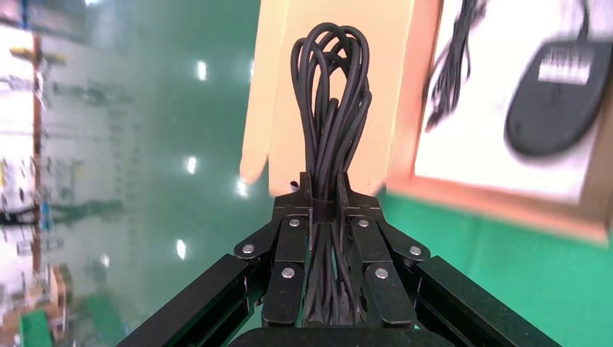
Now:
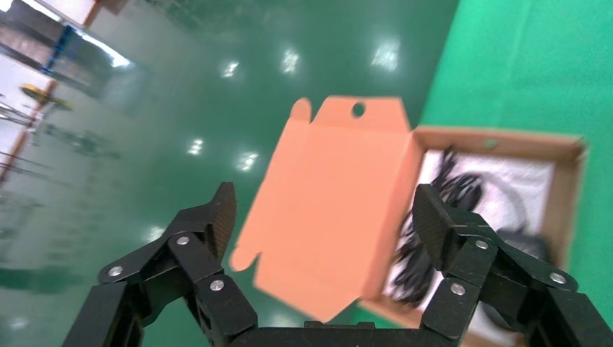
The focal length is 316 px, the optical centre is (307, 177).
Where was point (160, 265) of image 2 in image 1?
on the gripper
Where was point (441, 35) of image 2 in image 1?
out of view
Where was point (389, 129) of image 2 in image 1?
out of view
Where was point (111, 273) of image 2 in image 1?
on the gripper
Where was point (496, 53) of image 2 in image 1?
out of view
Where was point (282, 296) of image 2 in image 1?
hidden
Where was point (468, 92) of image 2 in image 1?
out of view
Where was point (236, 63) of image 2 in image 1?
out of view
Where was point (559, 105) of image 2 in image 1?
out of view
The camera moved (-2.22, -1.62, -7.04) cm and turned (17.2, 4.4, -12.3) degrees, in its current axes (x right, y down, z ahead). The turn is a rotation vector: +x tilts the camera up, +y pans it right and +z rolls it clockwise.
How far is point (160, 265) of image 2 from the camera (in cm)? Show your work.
Match in image 1: it moves with the camera, so can't triangulate
Depth by eye ≈ 10.5 cm
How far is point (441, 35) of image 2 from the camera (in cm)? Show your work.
Match in image 1: out of view, so can't triangulate
Depth by eye ≈ 47.5 cm
